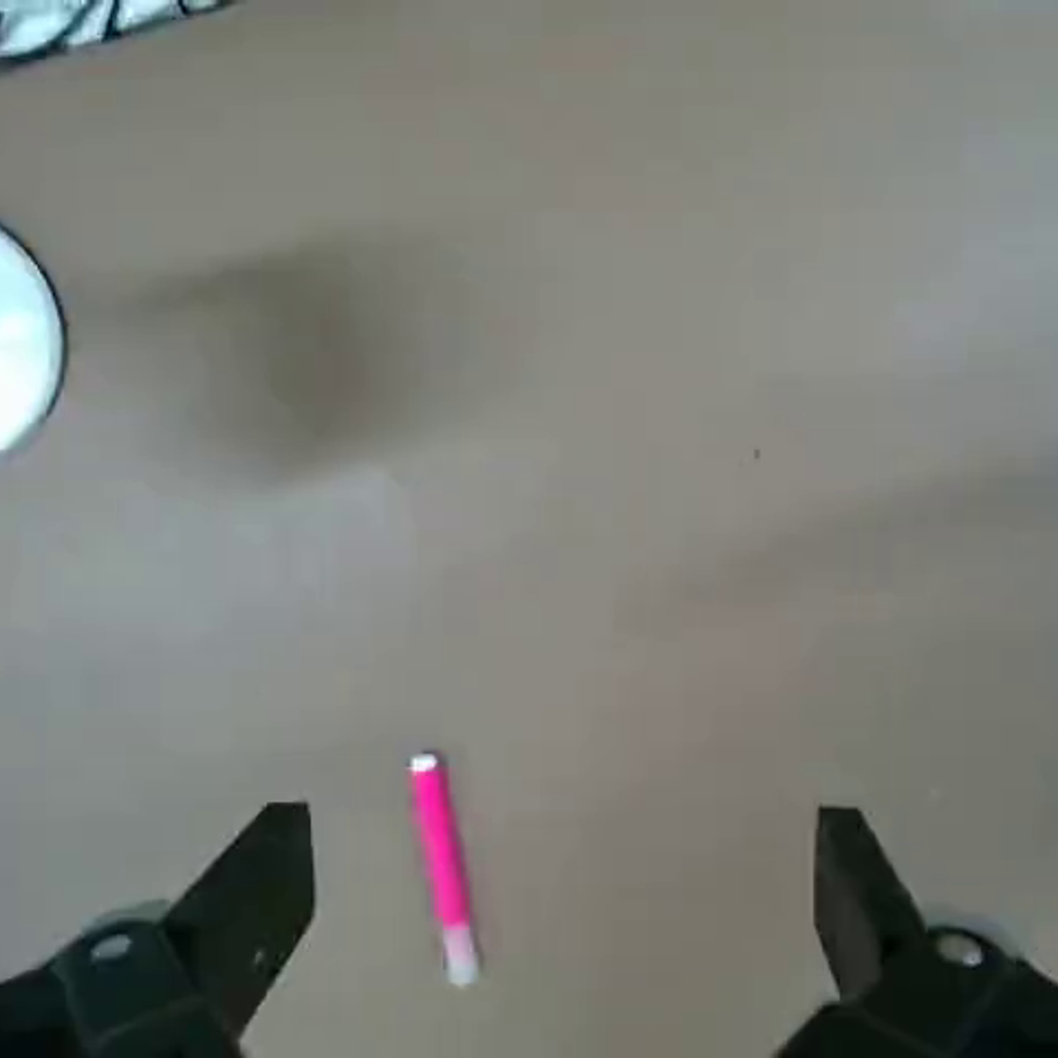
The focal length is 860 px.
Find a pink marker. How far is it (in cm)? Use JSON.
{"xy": [437, 865], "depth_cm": 47.6}
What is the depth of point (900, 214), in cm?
45.0
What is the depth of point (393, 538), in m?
0.467
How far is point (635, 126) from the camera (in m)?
0.445
